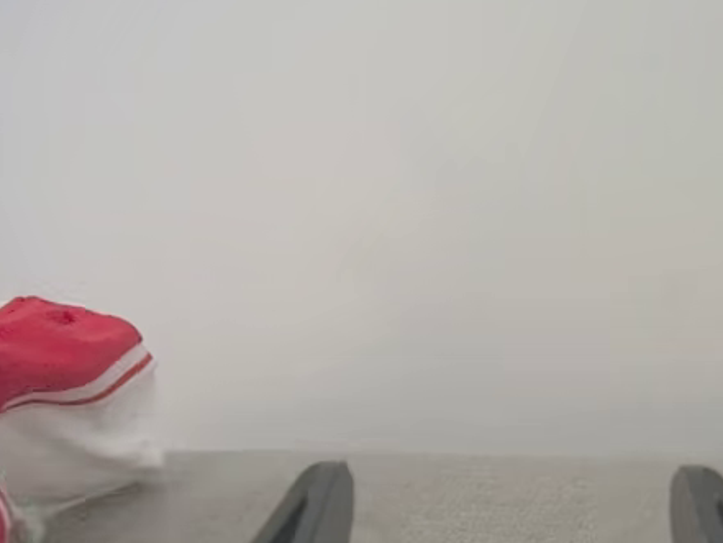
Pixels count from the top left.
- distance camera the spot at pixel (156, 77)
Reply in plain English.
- Maybe 0.609 meters.
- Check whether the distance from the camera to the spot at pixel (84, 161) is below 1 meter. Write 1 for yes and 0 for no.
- 1
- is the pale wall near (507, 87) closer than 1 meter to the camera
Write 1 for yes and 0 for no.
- 1
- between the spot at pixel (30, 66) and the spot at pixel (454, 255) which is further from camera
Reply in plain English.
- It would be the spot at pixel (30, 66).
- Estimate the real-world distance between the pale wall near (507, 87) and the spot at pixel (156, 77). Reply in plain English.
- approx 0.254 meters
